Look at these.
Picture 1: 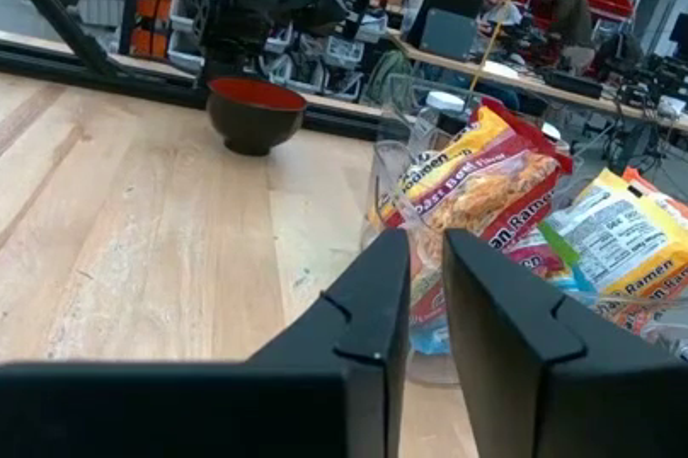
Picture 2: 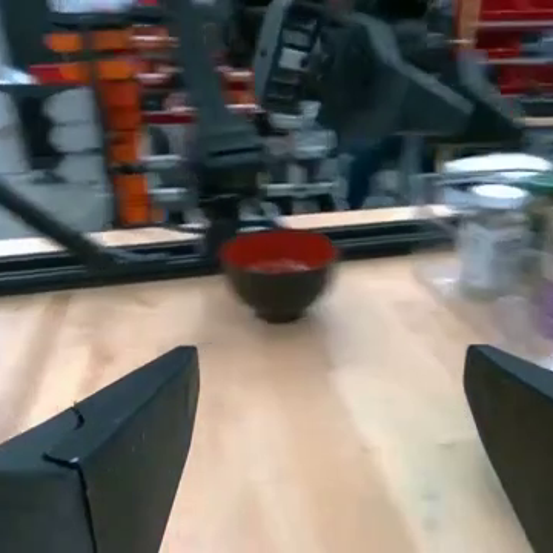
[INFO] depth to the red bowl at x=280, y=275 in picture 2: 0.434 m
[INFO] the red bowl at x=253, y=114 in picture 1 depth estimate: 0.585 m
